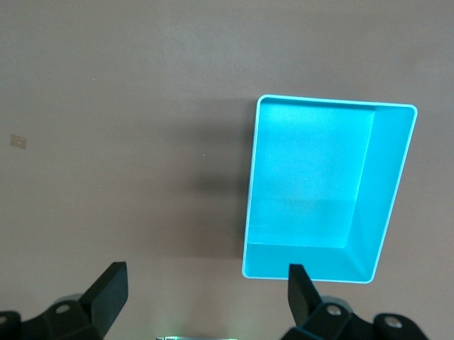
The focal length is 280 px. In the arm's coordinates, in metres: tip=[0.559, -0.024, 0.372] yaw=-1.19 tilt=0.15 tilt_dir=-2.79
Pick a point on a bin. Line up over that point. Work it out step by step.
Bin: pixel (390, 191)
Going straight down, the gripper lands at: (221, 150)
Error right in the picture: about 0.281 m
Error up in the picture: about -0.056 m
Picture right, in the arm's axes = (cos(yaw), sin(yaw)) = (cos(-1.19), sin(-1.19)) = (0.372, -0.928)
Picture up, in the arm's axes = (-sin(yaw), cos(yaw)) = (0.928, 0.372)
Move = error right * picture right + error up * picture up = 0.281 * (0.372, -0.928) + (-0.056) * (0.928, 0.372) = (0.053, -0.282) m
Target = tip + move = (0.559, -0.024) + (0.053, -0.282) = (0.612, -0.306) m
Length of the move = sqrt(0.053^2 + (-0.282)^2) = 0.287 m
Lined up before moving (within 0.02 m)? 0.287 >= 0.02, so no
